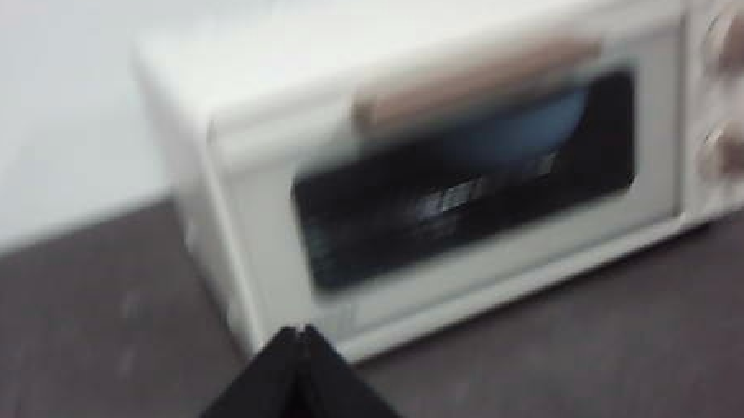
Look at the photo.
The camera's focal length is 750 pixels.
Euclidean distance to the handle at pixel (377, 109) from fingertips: 259 mm
